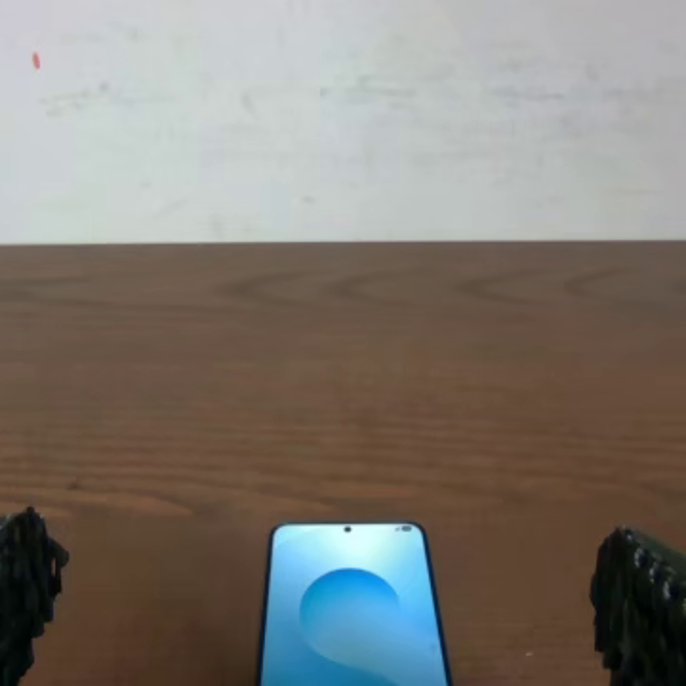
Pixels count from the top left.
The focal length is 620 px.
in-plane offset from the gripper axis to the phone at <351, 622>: Right 11 mm; down 146 mm
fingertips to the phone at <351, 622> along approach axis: 110 mm
